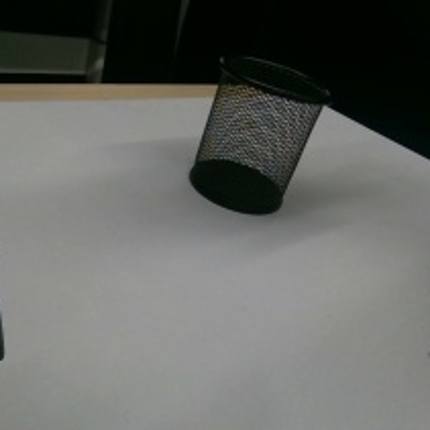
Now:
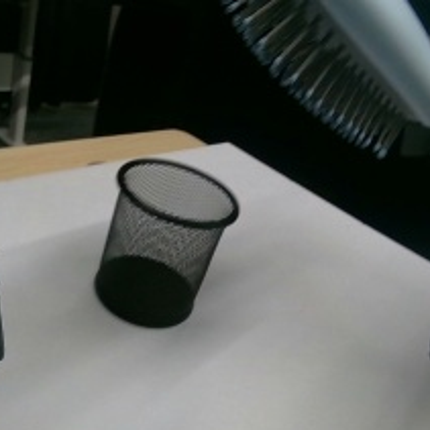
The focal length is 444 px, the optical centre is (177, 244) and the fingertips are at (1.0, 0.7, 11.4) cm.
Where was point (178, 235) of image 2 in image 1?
[272, 123]
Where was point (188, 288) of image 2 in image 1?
[276, 187]
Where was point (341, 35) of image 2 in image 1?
out of view
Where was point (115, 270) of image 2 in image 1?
[207, 168]
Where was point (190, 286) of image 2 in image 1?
[278, 185]
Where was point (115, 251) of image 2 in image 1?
[208, 151]
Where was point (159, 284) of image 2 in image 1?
[249, 181]
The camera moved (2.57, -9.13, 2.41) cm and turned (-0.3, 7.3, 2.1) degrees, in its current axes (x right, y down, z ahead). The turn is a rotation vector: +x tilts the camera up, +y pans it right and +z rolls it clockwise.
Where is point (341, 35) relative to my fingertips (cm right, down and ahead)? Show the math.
In image 1: out of view, so can't triangulate
Estimated depth ≈ 14.5 cm
Right of the camera = (x − centre x) × depth ÷ focal length = (341 − 177) × 14.5 ÷ 444 = 5.4 cm
Down from the camera = (y − centre y) × depth ÷ focal length = (35 − 244) × 14.5 ÷ 444 = -6.8 cm
From the fingertips = (right, down, depth) − fingertips = (5.4, -6.8, 14.5) − (1.0, 0.7, 11.4) = (4.4, -7.5, 3.1) cm
Would the fingertips close on that exact spot? no
